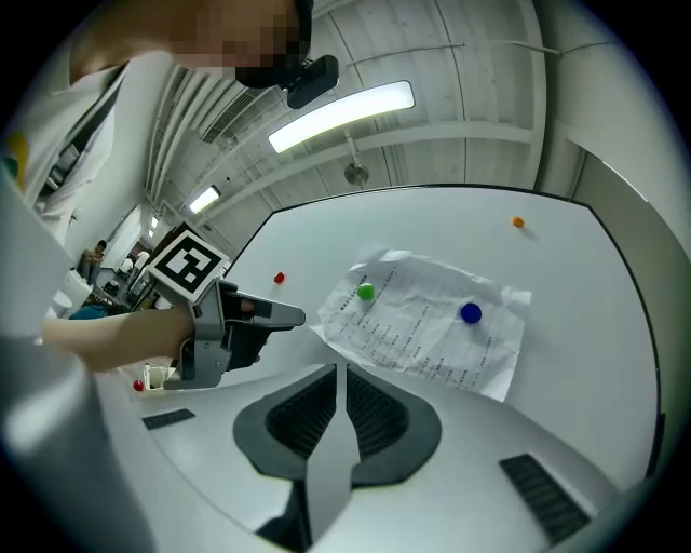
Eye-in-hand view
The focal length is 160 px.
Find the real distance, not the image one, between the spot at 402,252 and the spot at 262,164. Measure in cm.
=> Around 205.0 cm.
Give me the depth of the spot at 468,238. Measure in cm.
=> Around 27.2 cm.
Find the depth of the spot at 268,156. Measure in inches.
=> Around 56.7 in.
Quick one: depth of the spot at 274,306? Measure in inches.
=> Around 7.5 in.
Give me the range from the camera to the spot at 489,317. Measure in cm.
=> Around 18.3 cm.
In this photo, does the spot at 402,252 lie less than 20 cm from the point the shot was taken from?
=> Nope.
